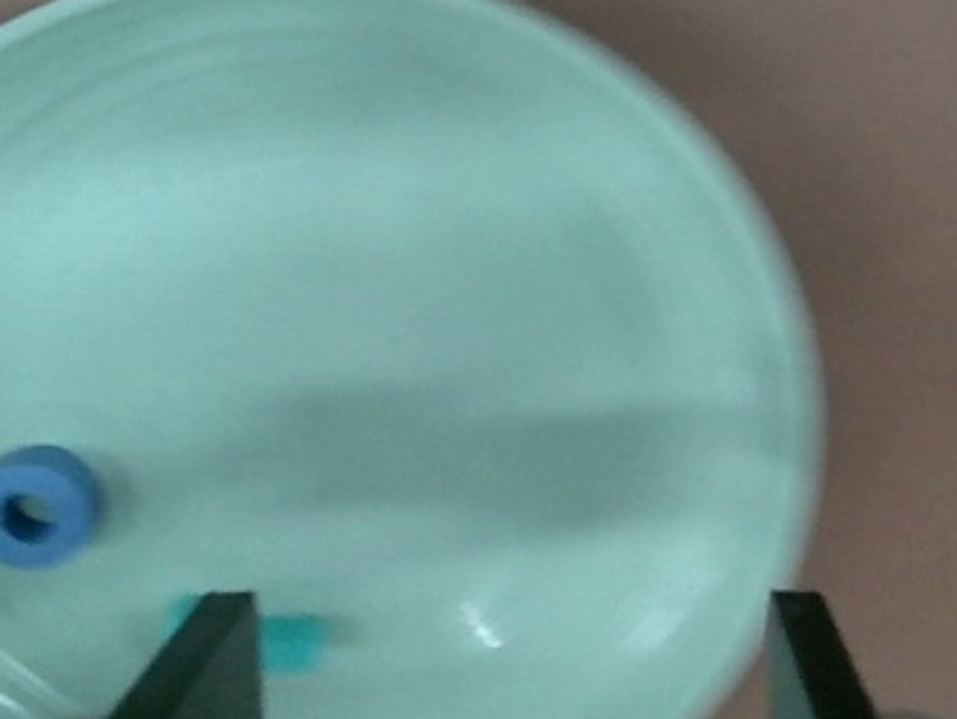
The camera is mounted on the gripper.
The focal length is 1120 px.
The lateral shift required before the jaws line up with the green plate at (x=274, y=171) is 5 cm to the left.
Ignoring sideways offset, the green plate at (x=274, y=171) is ahead of the fingertips along the approach axis by 6 cm.
To bring the jaws onto the green plate at (x=274, y=171) vertically in the wrist view, the gripper should travel 7 cm up.
